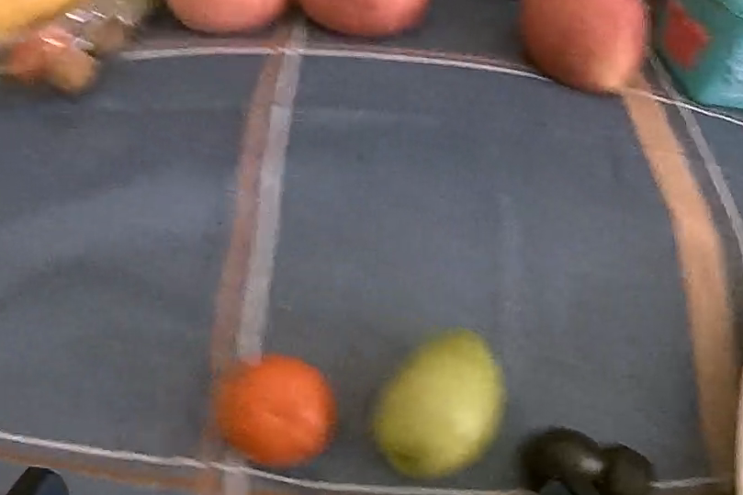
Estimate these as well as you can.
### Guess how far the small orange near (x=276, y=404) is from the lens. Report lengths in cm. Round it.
17 cm.

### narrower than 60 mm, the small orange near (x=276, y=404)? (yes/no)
Yes.

